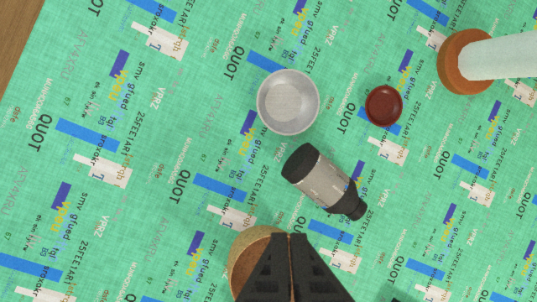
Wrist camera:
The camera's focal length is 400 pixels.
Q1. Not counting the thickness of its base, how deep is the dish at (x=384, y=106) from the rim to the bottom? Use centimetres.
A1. 0.7

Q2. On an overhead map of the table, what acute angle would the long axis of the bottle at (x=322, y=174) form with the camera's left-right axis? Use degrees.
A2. 39

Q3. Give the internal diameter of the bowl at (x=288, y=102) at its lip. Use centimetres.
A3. 7.5

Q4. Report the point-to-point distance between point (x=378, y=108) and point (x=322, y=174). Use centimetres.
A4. 13.7

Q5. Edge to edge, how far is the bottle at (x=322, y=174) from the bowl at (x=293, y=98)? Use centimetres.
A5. 1.6

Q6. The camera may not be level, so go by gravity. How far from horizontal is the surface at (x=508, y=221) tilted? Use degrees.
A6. 0

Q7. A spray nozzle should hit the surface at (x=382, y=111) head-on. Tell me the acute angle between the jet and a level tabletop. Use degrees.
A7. 90

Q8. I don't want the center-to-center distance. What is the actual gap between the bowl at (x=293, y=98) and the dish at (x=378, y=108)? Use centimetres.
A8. 7.3

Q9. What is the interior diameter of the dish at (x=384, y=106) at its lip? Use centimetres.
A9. 5.0

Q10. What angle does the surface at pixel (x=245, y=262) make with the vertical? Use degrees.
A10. 90

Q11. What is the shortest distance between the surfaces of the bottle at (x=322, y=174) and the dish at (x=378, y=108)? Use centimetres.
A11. 7.9

